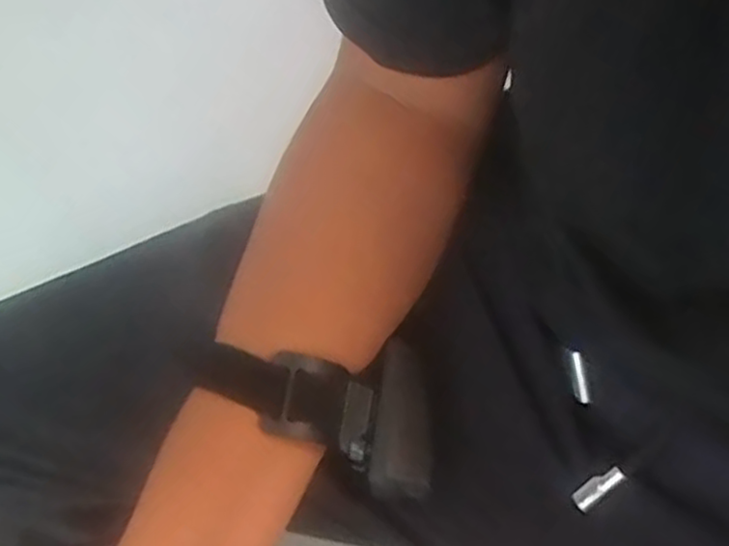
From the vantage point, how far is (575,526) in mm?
334

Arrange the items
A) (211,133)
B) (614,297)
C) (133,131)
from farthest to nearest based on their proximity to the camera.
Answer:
1. (211,133)
2. (133,131)
3. (614,297)

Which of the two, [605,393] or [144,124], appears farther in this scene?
[144,124]

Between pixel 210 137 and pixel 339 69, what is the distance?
0.378m

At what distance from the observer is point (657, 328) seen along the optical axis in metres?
0.292

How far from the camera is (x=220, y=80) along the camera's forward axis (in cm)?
68.0

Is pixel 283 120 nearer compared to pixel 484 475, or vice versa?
pixel 484 475

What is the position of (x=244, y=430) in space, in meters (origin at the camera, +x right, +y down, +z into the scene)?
(-0.051, 0.067, 0.312)

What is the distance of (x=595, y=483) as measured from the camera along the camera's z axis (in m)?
0.312

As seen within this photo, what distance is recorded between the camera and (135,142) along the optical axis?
2.034ft

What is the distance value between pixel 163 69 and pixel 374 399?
0.392m

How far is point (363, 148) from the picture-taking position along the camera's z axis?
0.339 meters

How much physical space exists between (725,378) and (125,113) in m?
0.482

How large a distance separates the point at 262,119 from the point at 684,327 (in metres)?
0.547

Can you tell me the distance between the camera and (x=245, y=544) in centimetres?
30.5

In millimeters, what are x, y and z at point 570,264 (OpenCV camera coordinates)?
(88, -4, 313)

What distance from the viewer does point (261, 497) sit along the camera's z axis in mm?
311

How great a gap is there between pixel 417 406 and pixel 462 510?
59 millimetres

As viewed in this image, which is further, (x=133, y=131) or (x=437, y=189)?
(x=133, y=131)

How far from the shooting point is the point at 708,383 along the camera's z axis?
286mm

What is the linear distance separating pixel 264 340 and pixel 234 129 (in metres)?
0.450

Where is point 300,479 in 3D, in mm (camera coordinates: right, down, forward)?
(-28, 92, 324)

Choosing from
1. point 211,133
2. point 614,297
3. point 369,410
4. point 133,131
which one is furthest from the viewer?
point 211,133
